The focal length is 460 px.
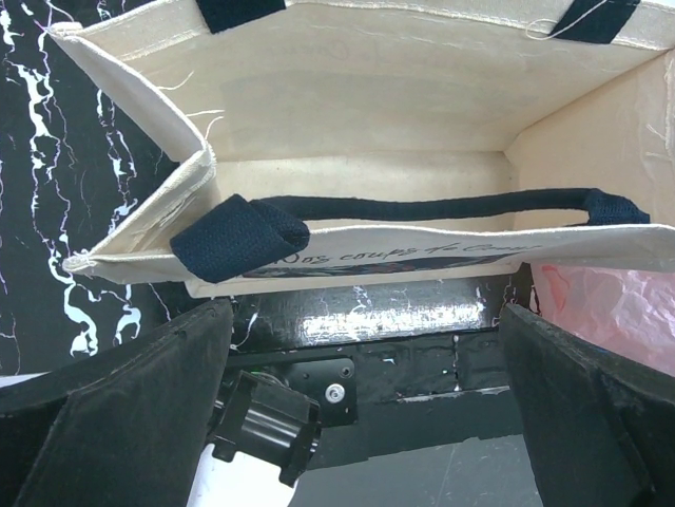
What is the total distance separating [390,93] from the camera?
0.335m

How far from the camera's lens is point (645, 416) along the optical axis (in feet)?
0.222

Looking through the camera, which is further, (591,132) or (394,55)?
(591,132)

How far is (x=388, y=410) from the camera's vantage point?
47.1cm

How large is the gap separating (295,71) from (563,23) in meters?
0.159

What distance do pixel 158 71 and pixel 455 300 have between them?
1.166ft

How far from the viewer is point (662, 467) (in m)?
0.064

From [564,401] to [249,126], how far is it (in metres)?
0.336

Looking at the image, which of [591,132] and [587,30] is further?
[591,132]

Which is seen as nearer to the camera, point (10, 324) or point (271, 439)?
point (271, 439)

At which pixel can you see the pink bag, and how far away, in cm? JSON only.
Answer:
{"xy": [670, 306], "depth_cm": 31.5}

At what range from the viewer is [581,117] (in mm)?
333

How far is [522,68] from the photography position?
283mm

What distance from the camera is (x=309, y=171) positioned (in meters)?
0.450

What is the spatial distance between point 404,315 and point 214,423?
0.740ft

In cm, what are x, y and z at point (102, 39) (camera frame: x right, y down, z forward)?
(-9.7, -8.8, 19.5)

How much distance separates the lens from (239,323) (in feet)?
1.471

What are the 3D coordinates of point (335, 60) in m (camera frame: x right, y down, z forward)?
(-0.001, -0.119, 0.284)
